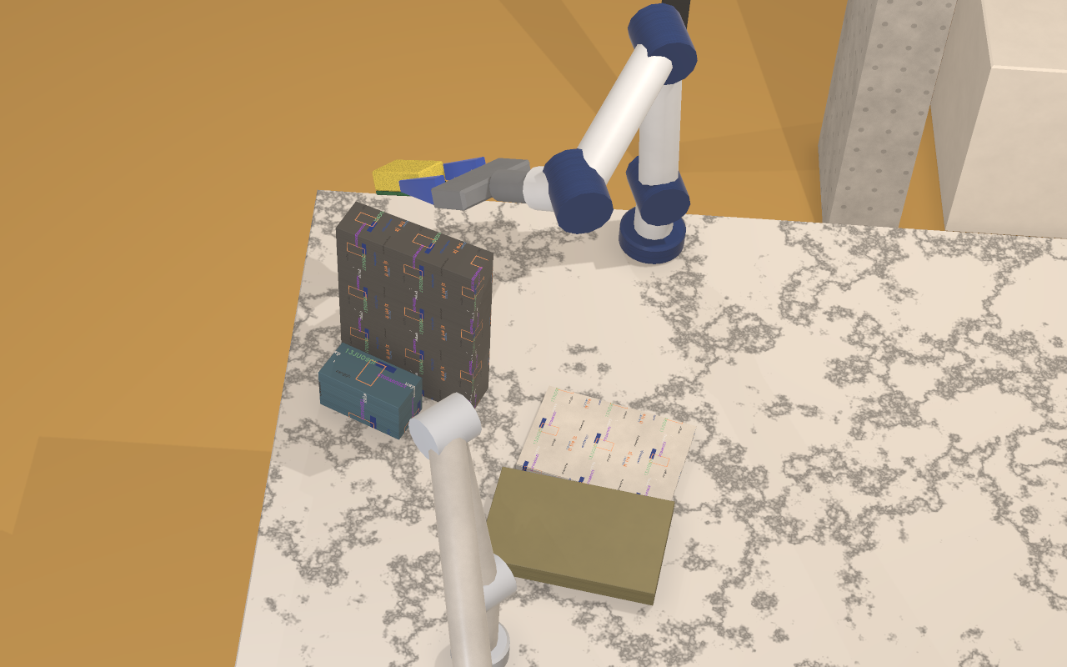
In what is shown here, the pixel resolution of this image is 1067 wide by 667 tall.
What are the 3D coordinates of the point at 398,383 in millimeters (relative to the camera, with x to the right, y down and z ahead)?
(-184, 68, 2733)

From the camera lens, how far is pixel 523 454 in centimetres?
273.7

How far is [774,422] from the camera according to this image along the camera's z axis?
110.44 inches

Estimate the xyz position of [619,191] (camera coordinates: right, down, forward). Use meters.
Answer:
(0.174, -0.287, 4.027)

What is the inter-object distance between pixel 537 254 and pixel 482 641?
91.8 centimetres

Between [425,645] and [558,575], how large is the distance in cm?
19.6

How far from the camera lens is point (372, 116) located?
13.584ft

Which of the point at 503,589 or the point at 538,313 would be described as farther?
the point at 538,313

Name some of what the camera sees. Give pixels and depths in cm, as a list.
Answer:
- book [606,445]: 275.3 cm

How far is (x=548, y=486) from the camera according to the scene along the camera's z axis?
268.1 cm

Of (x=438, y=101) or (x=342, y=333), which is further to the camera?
(x=438, y=101)

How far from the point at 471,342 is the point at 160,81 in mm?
1751

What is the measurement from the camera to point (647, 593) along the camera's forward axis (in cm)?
257.8

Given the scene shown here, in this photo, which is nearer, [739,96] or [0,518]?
[0,518]

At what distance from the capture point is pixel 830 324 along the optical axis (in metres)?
2.929

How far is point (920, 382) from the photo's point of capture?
9.397ft

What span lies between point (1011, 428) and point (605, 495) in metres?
0.600

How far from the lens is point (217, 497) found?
11.457 feet
